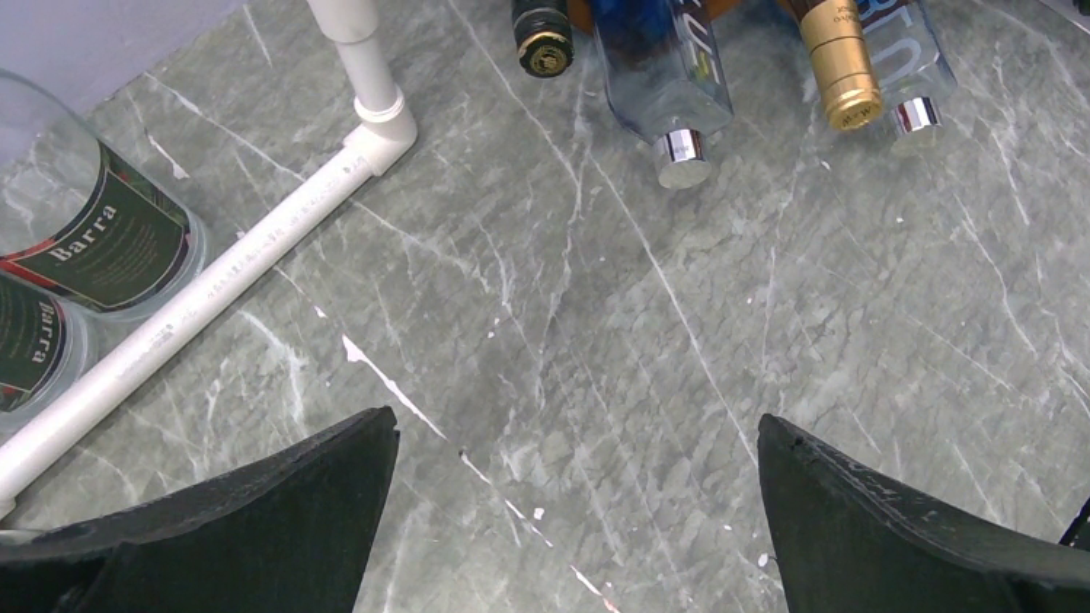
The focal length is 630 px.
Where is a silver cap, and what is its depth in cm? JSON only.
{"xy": [686, 168], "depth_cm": 38.4}
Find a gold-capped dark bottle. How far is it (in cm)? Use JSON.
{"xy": [553, 32], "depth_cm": 30.7}
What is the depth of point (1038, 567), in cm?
6.6
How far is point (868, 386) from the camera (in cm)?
42.5
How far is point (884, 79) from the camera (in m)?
0.411
